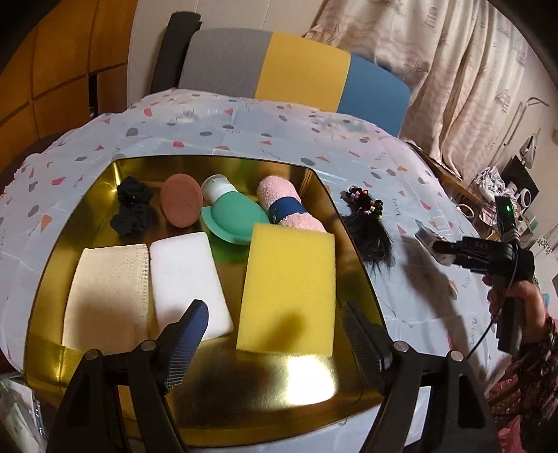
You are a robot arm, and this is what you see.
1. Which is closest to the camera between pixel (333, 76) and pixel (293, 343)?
Pixel (293, 343)
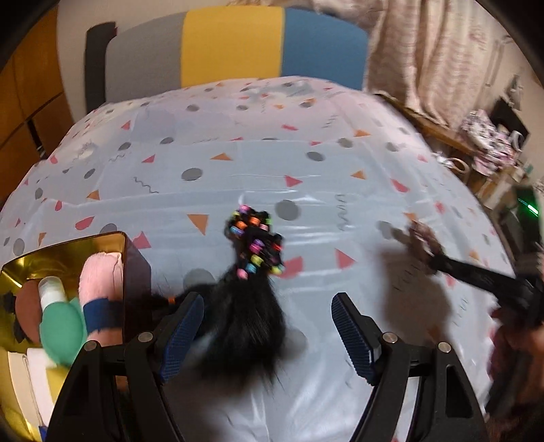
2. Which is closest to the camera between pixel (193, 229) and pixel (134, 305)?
Pixel (134, 305)
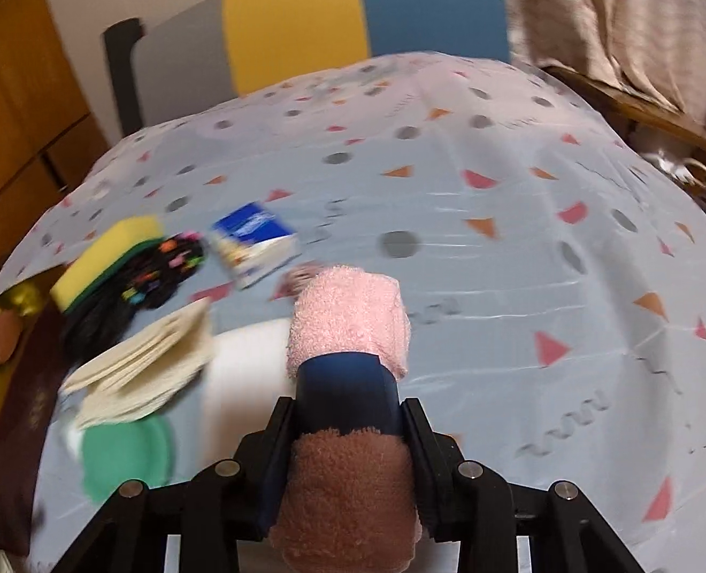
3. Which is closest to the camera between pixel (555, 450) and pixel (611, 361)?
Pixel (555, 450)
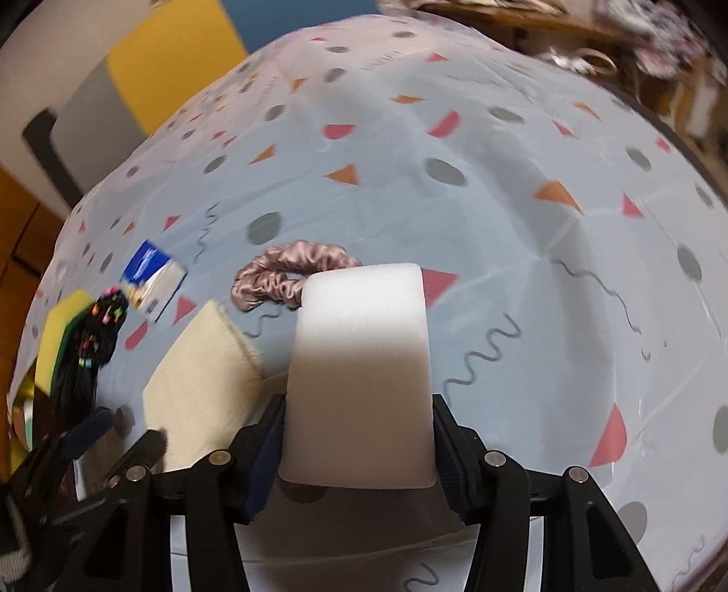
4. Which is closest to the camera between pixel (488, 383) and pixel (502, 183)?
Pixel (488, 383)
